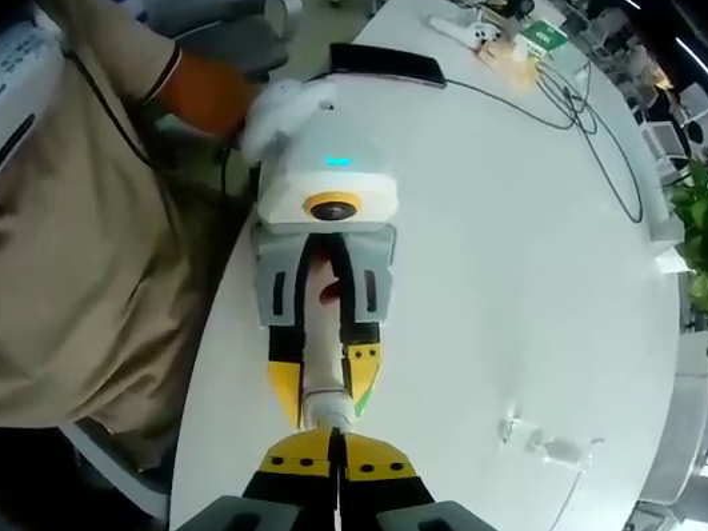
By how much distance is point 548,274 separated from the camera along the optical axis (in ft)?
0.98

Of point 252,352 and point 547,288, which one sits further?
point 547,288

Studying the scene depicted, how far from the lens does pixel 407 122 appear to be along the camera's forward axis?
1.002 ft

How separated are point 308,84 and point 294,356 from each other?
15.1 cm

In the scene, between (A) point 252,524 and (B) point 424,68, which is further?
(B) point 424,68

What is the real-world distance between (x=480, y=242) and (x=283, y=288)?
21.9 cm

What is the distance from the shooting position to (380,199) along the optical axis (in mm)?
130

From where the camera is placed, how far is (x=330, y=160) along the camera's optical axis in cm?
11.3

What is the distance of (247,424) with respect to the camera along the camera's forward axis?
202mm

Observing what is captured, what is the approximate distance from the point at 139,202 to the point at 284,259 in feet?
0.58

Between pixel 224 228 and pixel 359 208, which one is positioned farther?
pixel 224 228

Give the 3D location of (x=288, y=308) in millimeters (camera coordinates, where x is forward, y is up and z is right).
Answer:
(164, -26, -39)

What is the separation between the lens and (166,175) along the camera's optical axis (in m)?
0.25

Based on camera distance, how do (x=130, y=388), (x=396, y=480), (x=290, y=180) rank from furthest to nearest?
1. (x=130, y=388)
2. (x=290, y=180)
3. (x=396, y=480)

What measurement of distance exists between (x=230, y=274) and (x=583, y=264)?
0.46 meters

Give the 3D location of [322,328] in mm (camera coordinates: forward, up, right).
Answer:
(235, -54, -27)

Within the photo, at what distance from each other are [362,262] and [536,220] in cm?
28.0

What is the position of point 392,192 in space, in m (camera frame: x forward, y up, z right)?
(0.128, 0.034, 0.018)

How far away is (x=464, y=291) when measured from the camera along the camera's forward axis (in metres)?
0.27

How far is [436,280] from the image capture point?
264mm

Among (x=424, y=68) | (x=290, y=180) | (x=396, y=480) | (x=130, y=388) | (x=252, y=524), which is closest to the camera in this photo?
(x=252, y=524)

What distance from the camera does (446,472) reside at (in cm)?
22.2

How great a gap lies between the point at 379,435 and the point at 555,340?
0.815ft
